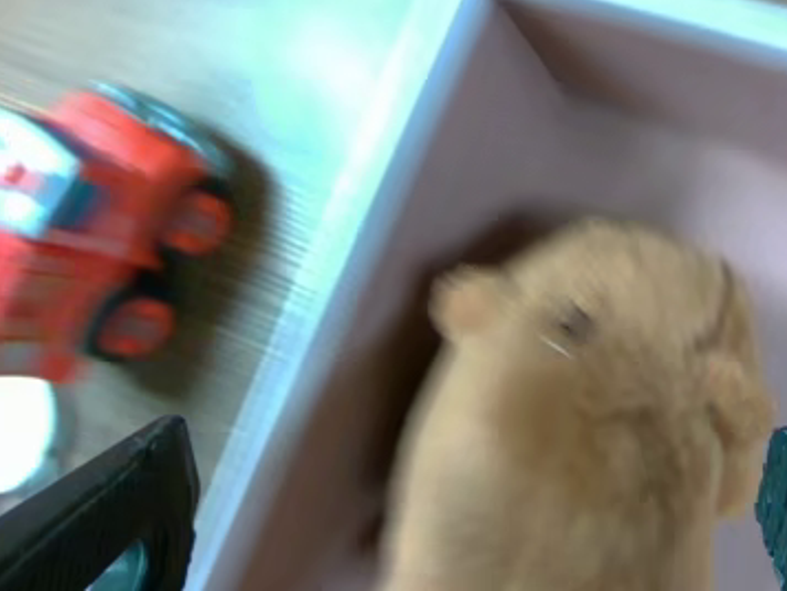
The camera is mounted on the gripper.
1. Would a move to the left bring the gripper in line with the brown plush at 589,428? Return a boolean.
False
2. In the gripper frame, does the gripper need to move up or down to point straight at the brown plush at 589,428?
Down.
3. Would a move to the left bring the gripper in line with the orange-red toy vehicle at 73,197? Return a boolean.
True
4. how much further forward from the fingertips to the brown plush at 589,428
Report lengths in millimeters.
31 millimeters.
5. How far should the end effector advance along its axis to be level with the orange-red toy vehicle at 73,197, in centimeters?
12.2 centimeters.
